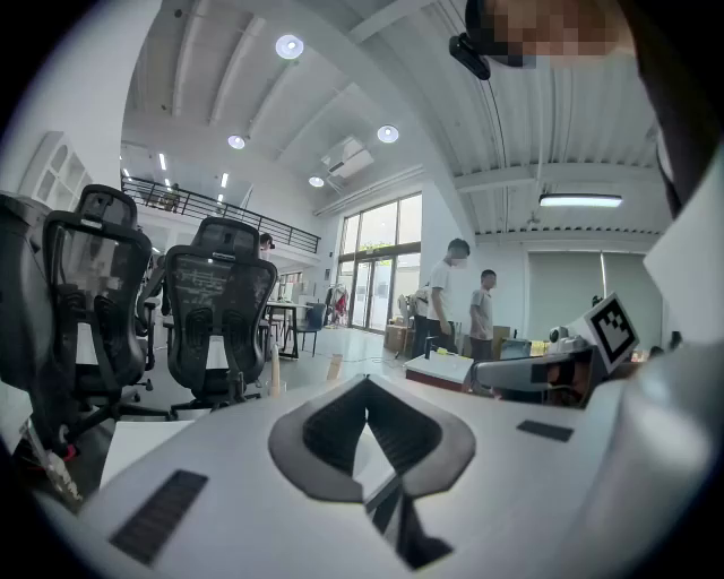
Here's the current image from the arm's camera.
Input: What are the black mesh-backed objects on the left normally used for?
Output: They are office chairs, normally used for sitting at a desk.
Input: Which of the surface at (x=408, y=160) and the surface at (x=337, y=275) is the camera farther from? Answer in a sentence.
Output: The surface at (x=337, y=275) is more distant.
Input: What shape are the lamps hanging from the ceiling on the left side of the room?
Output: They look round.
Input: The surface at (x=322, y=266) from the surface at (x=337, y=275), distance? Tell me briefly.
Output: Roughly 2.5 feet in a straight line.
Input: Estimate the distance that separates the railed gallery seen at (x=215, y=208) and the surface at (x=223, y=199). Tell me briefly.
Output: approx 1.3 feet
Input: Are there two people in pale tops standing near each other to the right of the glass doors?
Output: Yes, two people in pale tops are standing there.
